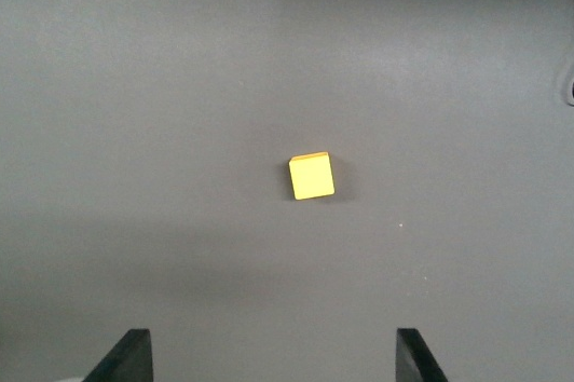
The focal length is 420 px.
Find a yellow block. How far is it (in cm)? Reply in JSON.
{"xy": [310, 169], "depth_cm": 51.9}
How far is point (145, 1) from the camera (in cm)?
54.3
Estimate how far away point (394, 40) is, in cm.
53.9
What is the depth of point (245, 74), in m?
0.56
